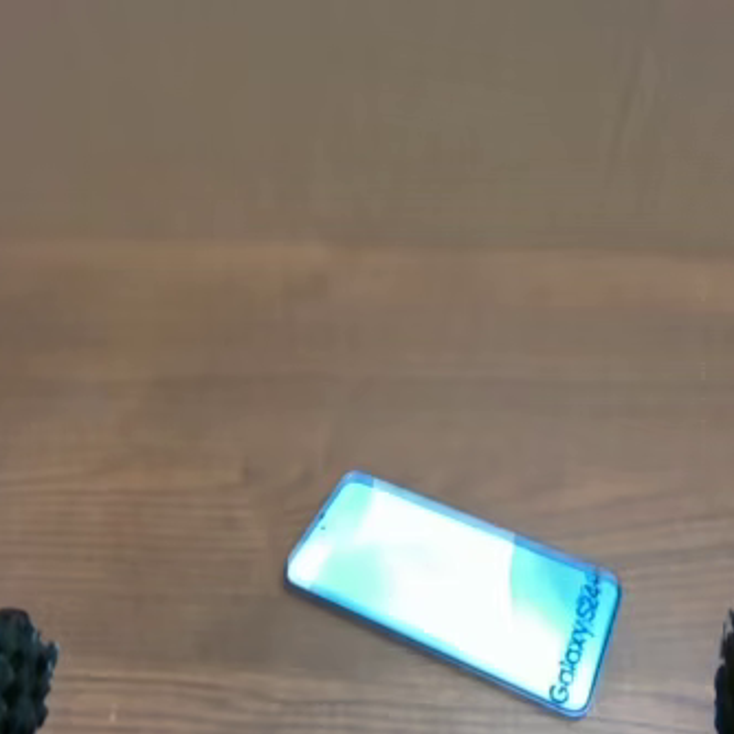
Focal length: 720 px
[INFO] required lateral move for the phone located at x=469, y=590: right
[INFO] forward end effector travel left to the phone located at x=469, y=590: 20.3 centimetres
